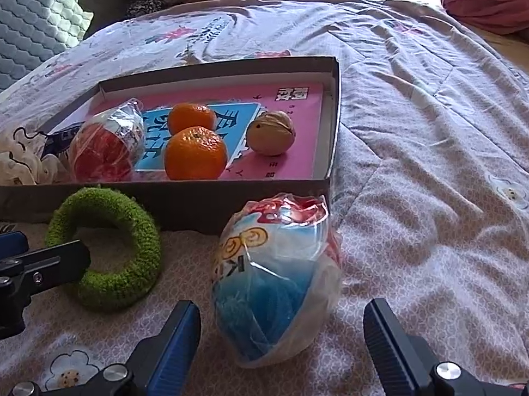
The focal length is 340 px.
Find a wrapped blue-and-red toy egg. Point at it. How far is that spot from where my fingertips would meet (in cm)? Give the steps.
Where the fingertips would meet: at (287, 311), depth ≈ 12.9 cm
Wrapped blue-and-red toy egg: at (274, 280), depth ≈ 10.0 cm
Forward = object depth - fingertip depth = 10.0 - 12.9 = -2.9 cm
Right of the fingertips ≈ -0.4 cm
Down from the fingertips ≈ -1.8 cm
Distance = √(forward² + right² + down²) = √((-2.9)² + (-0.4)² + (-1.8)²) = 3.4 cm
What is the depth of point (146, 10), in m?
1.075
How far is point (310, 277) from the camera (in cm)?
10.2
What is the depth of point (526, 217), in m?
0.165
